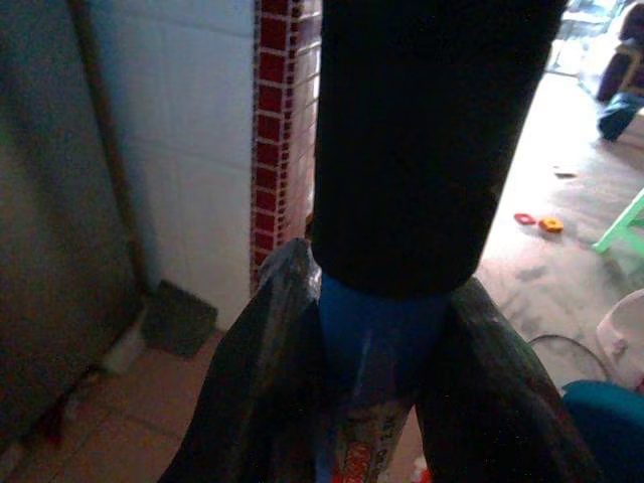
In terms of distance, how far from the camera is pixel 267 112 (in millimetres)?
712

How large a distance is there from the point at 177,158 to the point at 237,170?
0.464 ft

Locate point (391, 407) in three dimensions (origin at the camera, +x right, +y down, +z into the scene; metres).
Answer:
(0.012, 0.031, 0.073)

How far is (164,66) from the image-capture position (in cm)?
75.0

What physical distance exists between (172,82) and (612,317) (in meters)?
1.282

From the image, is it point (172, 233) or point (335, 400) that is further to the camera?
point (172, 233)

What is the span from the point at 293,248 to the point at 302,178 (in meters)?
0.811

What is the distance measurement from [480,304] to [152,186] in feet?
3.092

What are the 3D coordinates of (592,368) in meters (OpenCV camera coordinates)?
(0.723, 0.362, 1.102)

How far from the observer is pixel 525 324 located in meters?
1.212

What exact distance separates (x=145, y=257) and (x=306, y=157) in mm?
499

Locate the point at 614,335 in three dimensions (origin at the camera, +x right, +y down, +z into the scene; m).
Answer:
(0.801, 0.279, 1.129)

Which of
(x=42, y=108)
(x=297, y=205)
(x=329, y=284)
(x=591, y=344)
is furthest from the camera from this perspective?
(x=591, y=344)

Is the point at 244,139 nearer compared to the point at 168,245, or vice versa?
the point at 244,139

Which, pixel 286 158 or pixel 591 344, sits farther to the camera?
pixel 591 344

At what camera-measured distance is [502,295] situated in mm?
1306

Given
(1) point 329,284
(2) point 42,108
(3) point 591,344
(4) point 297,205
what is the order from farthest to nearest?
(3) point 591,344 → (4) point 297,205 → (2) point 42,108 → (1) point 329,284

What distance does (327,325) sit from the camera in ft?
0.218

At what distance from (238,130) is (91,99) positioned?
0.259 m

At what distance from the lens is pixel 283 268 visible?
0.232ft

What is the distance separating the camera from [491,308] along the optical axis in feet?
0.226

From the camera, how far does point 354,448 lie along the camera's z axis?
80 millimetres

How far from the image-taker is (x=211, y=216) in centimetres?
89.5
